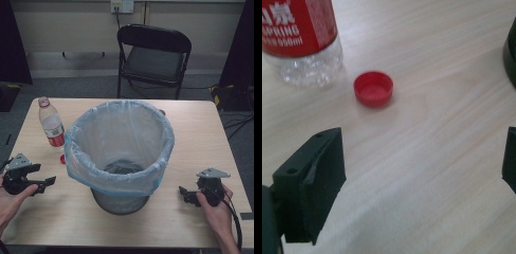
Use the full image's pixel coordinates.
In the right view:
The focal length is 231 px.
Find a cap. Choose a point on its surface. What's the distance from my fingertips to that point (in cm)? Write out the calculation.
Where the fingertips would meet: pixel (421, 142), depth ≈ 11.4 cm
Cap: pixel (372, 89), depth ≈ 20.1 cm
Ahead = object depth − fingertip depth = 20.1 − 11.4 = 8.7 cm
Right of the fingertips ≈ -3.5 cm
Down from the fingertips ≈ -4.0 cm
Straight-line distance = √(ahead² + right² + down²) = √(8.7² + (-3.5)² + (-4.0)²) = 10.2 cm
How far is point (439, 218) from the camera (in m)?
0.15
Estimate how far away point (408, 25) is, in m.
0.26
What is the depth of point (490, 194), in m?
0.16
